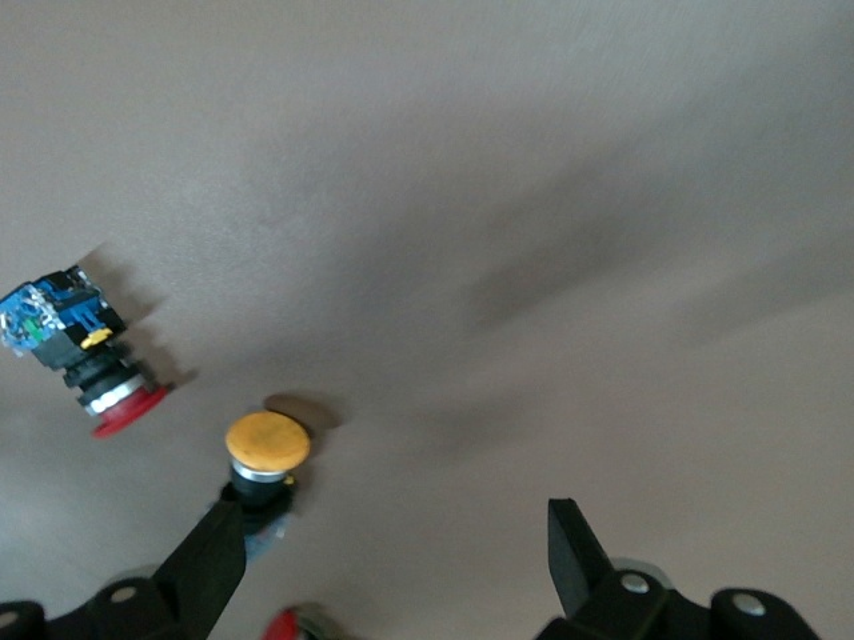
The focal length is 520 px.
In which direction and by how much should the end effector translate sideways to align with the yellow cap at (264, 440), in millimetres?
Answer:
66 left
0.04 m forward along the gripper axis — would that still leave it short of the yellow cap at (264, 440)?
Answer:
yes
